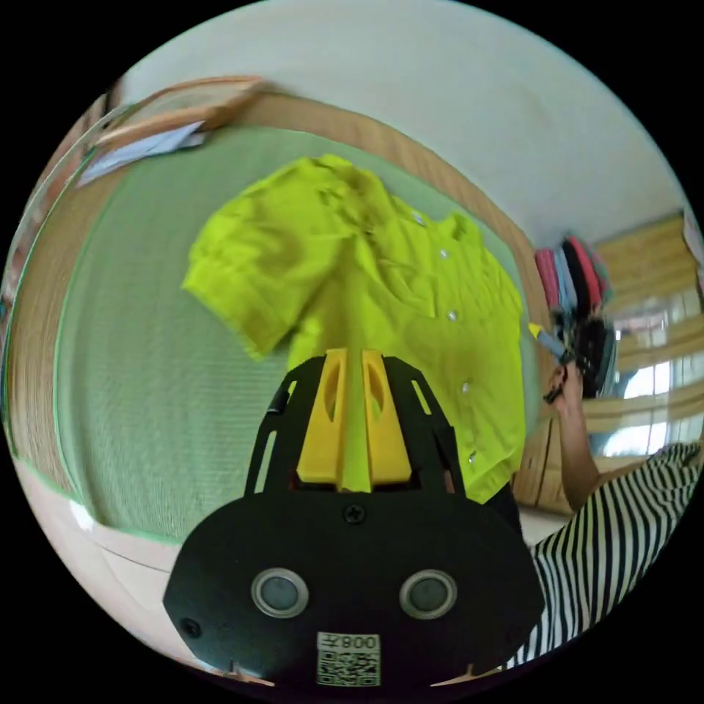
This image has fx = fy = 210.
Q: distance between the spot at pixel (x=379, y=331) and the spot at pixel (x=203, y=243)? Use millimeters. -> 289 mm.
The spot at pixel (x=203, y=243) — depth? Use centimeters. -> 21.0 cm.
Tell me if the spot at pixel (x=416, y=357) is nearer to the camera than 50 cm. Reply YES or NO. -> YES.
